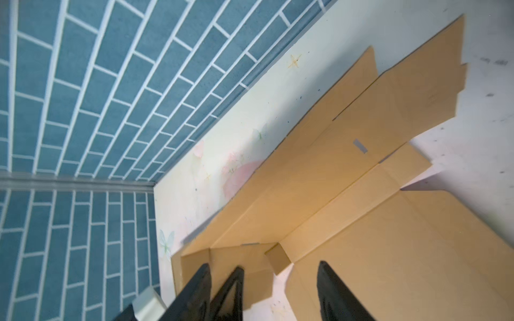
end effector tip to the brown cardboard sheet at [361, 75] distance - 13.0 centimetres
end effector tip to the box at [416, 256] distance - 22.4 centimetres
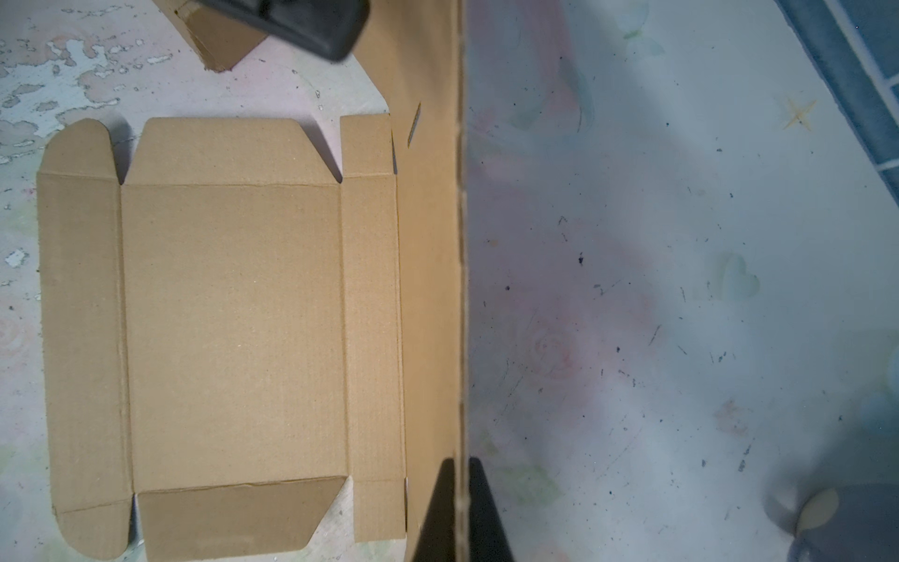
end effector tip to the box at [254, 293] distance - 18.9 centimetres
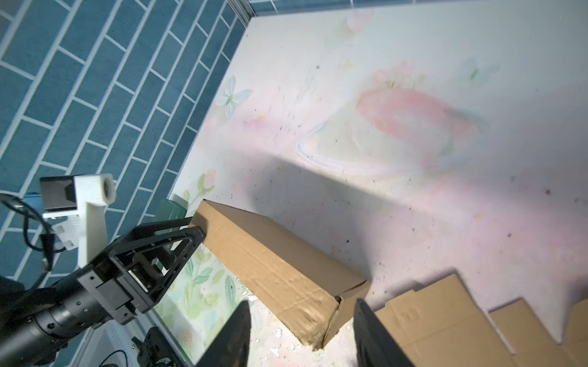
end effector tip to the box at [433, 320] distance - 23.7 centimetres
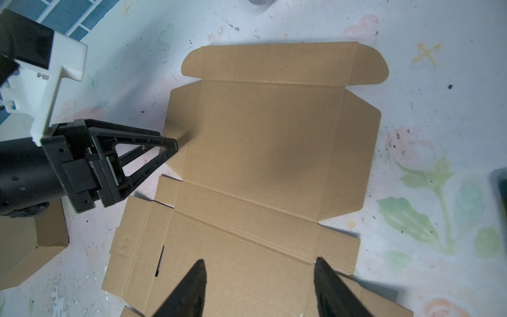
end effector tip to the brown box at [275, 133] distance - 15.5 centimetres
